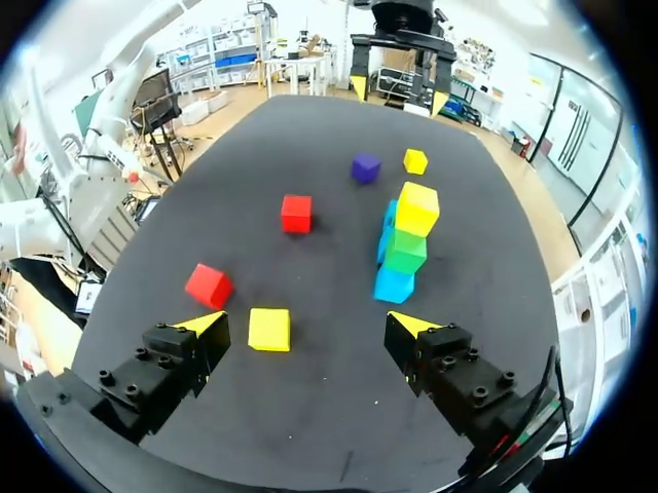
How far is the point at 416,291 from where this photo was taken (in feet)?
0.676

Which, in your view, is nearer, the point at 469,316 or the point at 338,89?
the point at 469,316

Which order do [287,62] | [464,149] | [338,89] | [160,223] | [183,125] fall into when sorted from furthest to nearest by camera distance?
[338,89]
[183,125]
[287,62]
[464,149]
[160,223]

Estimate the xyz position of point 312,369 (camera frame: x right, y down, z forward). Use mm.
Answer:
(-2, 110, 160)

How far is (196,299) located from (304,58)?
2.304 m

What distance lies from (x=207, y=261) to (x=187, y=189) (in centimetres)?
15.1

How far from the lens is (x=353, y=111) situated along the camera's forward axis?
19.53 inches

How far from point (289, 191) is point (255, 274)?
130 mm

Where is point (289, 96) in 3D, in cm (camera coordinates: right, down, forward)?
(-7.9, -45.1, 57.5)

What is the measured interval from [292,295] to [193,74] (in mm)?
5366

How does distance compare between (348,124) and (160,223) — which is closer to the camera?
(160,223)

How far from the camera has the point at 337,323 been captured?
0.186 metres

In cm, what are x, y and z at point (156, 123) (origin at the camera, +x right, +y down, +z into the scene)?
(-136.3, -99.7, 130.9)

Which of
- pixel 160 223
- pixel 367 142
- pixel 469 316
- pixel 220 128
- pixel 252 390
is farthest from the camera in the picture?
pixel 220 128

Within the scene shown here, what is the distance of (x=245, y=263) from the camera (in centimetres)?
22.1

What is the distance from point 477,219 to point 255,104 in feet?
10.338

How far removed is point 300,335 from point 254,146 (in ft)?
1.099

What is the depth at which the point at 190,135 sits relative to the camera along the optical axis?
2.051m

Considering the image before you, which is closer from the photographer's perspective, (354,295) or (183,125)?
(354,295)

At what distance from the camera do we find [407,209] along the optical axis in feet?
0.523

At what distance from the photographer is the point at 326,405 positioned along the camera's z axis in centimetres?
14.0

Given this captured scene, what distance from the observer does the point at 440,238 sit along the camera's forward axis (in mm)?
249

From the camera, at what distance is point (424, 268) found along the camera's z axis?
22.2cm
